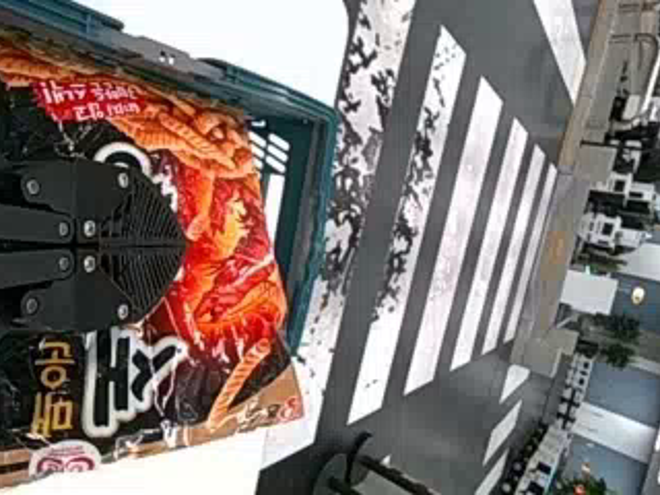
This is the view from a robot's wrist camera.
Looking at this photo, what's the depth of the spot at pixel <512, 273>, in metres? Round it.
5.00 metres
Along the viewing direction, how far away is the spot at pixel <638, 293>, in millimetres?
8859 millimetres
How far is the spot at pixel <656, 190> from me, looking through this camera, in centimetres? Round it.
857 centimetres
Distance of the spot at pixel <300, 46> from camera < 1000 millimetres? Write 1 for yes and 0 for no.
1
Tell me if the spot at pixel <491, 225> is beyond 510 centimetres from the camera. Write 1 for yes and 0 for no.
0
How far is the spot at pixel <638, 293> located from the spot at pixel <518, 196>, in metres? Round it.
6.22 metres
